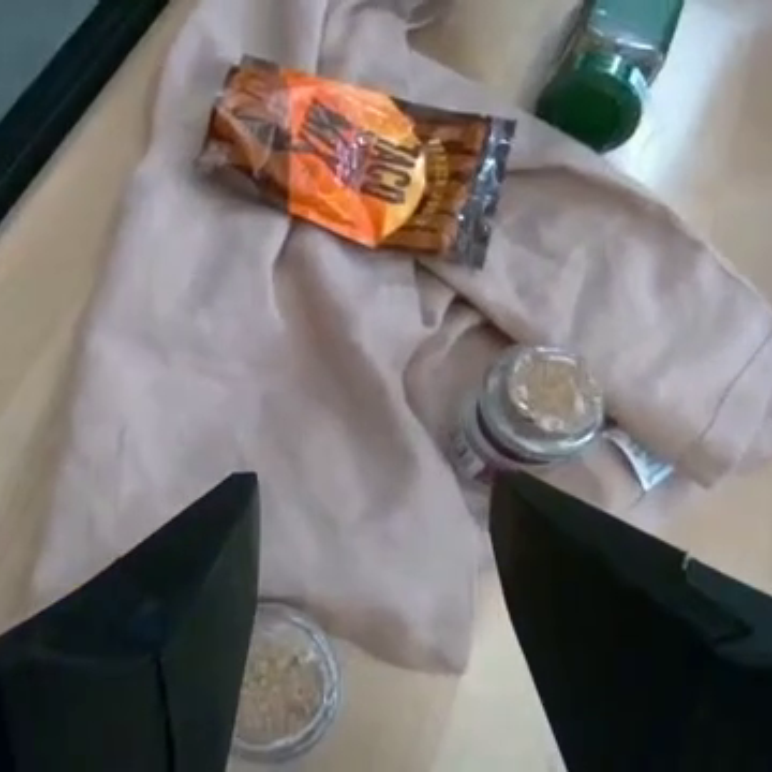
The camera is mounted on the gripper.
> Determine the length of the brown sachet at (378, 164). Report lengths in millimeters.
121
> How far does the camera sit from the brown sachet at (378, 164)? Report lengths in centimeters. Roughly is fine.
29
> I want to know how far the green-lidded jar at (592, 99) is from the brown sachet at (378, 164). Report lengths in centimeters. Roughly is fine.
10
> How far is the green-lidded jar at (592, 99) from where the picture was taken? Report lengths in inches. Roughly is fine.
12
